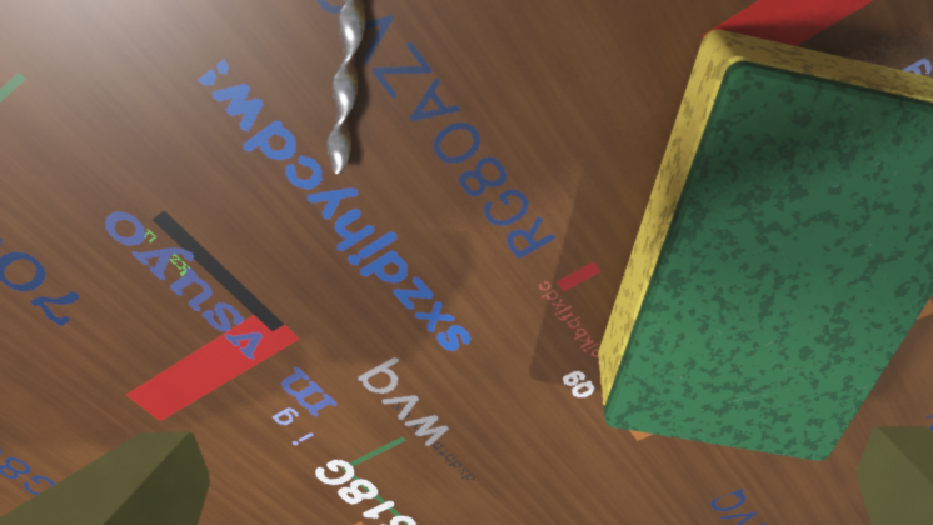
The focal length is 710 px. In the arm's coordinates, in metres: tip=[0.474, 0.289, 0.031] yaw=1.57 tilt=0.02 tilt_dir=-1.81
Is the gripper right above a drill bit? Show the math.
Drill bit: pixel (345, 83)
Spot straight below the gripper: (539, 159)
Offset right in the image ≈ -0.046 m
Offset up in the image ≈ 0.022 m
Image right, in the arm's axes = (cos(yaw), sin(yaw)) = (cos(1.57), sin(1.57)) = (0.001, 1.000)
Image up, in the arm's axes = (-sin(yaw), cos(yaw)) = (-1.000, 0.001)
Move = offset right × image right + offset up × image up = -0.046 × (0.001, 1.000) + 0.022 × (-1.000, 0.001) = (-0.022, -0.046) m
Goal = tip + move = (0.474, 0.289) + (-0.022, -0.046) = (0.452, 0.243) m
Length of the move = √((-0.022)² + (-0.046)²) = 0.051 m
Lined up (within 0.02 m)? 0.051 ≥ 0.02, so no
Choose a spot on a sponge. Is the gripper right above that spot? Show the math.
Sponge: pixel (793, 243)
Spot straight below the gripper: (539, 159)
Offset right in the image ≈ 0.058 m
Offset up in the image ≈ -0.006 m
Image right, in the arm's axes = (cos(yaw), sin(yaw)) = (cos(1.57), sin(1.57)) = (0.001, 1.000)
Image up, in the arm's axes = (-sin(yaw), cos(yaw)) = (-1.000, 0.001)
Move = offset right × image right + offset up × image up = 0.058 × (0.001, 1.000) + (-0.006) × (-1.000, 0.001) = (0.006, 0.058) m
Goal = tip + move = (0.474, 0.289) + (0.006, 0.058) = (0.480, 0.347) m
Length of the move = √(0.006² + 0.058²) = 0.058 m
Lined up (within 0.02 m)? 0.058 ≥ 0.02, so no
